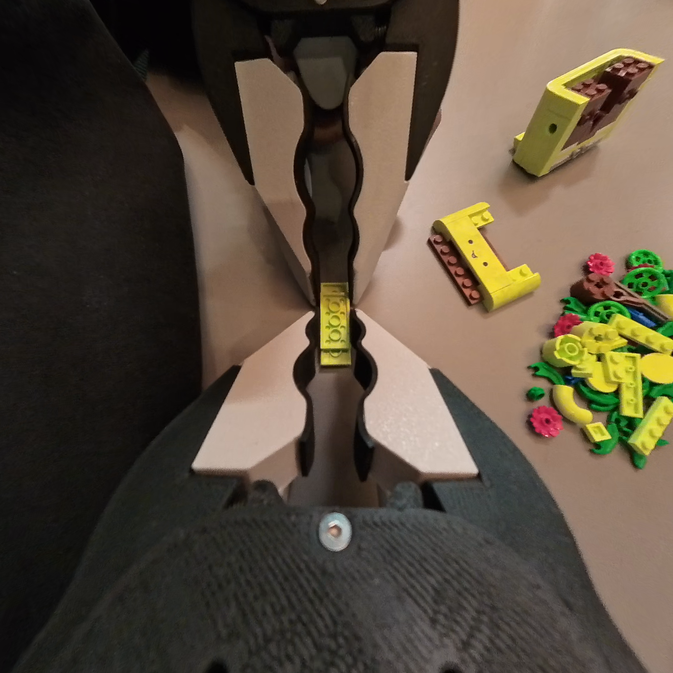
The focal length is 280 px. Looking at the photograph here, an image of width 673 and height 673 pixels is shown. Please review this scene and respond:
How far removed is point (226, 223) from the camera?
175 millimetres

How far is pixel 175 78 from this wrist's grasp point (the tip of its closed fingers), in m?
0.220

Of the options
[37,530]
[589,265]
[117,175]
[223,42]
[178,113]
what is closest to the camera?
[37,530]

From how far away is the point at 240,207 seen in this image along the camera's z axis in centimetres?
17.9

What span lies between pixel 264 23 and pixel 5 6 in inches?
3.47

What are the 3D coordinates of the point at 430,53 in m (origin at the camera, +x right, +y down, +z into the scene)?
(0.033, -0.101, 0.101)

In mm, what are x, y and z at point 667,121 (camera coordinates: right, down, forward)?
(240, -156, 205)

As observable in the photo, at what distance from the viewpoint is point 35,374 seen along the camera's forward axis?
0.290 ft

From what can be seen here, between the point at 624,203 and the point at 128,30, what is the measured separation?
1.190 feet

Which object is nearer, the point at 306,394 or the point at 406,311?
the point at 306,394

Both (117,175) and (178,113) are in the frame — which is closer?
(117,175)

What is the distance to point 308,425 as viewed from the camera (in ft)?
0.244

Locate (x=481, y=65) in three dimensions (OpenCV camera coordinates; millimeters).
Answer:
(111, -208, 217)

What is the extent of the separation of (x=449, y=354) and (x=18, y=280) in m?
0.178

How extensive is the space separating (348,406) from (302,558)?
3.95 inches

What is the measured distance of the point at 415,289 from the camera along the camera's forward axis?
0.165 m

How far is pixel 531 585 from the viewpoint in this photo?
0.144 feet

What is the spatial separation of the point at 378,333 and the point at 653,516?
161 millimetres

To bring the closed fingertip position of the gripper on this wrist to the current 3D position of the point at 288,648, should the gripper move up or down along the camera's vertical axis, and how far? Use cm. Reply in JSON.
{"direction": "down", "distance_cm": 5.7}

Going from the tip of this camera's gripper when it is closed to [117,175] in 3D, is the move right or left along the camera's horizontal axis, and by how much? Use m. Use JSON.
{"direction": "left", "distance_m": 0.101}

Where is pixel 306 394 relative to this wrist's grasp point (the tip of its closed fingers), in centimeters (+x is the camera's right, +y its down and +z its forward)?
(-1.4, 4.2, -1.8)

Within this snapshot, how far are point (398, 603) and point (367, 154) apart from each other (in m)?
0.136

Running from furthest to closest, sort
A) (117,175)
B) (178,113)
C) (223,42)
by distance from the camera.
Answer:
(178,113)
(117,175)
(223,42)

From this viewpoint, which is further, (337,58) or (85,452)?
(337,58)

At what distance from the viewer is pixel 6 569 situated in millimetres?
75

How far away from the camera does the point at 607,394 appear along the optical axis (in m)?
0.146

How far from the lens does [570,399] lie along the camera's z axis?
141mm
